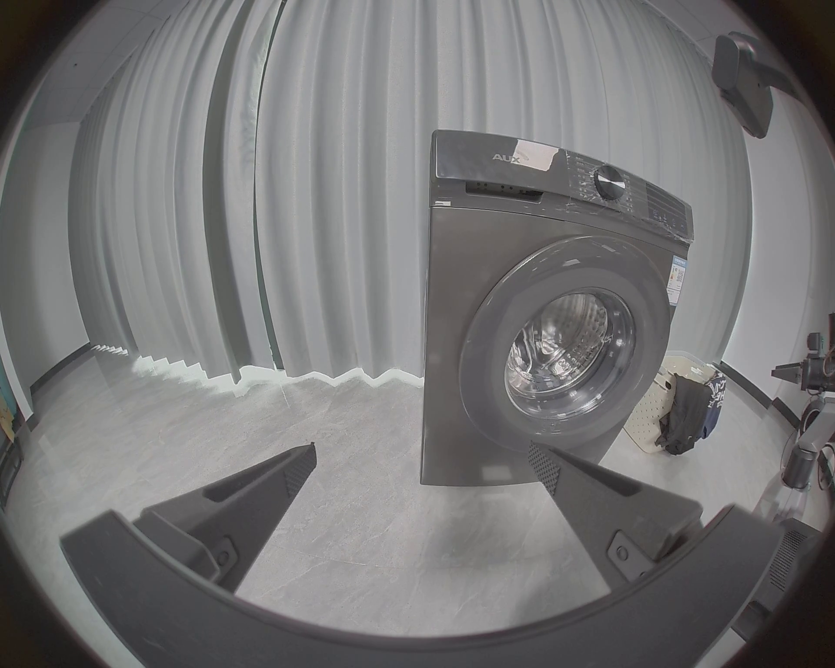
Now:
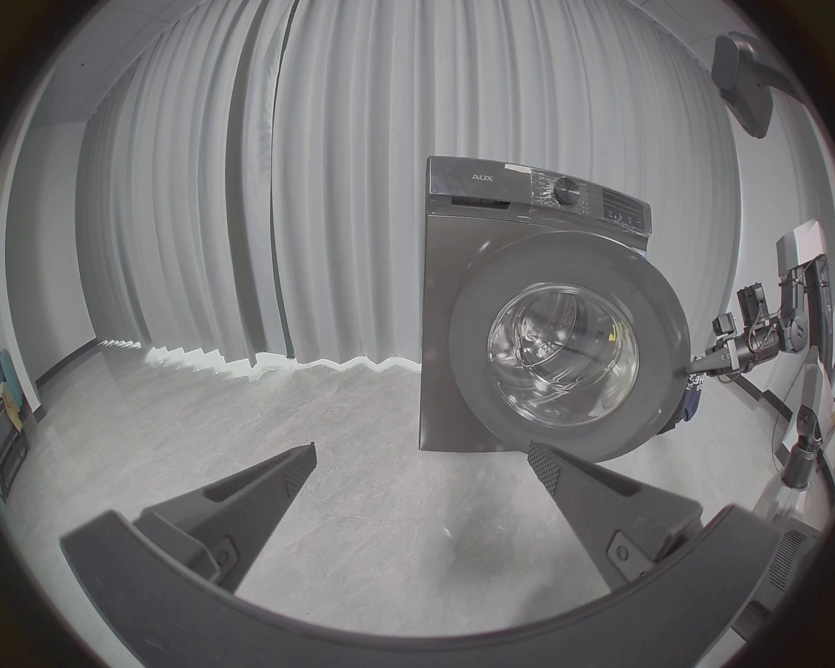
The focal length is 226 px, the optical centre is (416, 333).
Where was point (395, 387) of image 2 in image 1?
[394, 404]
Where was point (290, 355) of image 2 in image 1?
[279, 367]
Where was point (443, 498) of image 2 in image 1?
[448, 540]
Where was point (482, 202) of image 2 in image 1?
[506, 191]
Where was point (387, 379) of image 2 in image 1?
[385, 395]
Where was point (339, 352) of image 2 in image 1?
[332, 365]
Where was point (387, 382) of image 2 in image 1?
[384, 399]
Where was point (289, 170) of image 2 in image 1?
[274, 164]
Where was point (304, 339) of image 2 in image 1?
[293, 349]
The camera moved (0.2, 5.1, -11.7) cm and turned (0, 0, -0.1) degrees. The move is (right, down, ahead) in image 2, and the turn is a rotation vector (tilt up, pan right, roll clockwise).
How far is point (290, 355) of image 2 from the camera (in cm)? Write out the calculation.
Same point in image 1: (279, 367)
Lens distortion: too large to triangulate
Depth by eye ≈ 120.2 cm
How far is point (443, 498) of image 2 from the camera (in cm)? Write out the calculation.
Same point in image 1: (448, 540)
Lens distortion: too large to triangulate
Depth by eye ≈ 56.7 cm
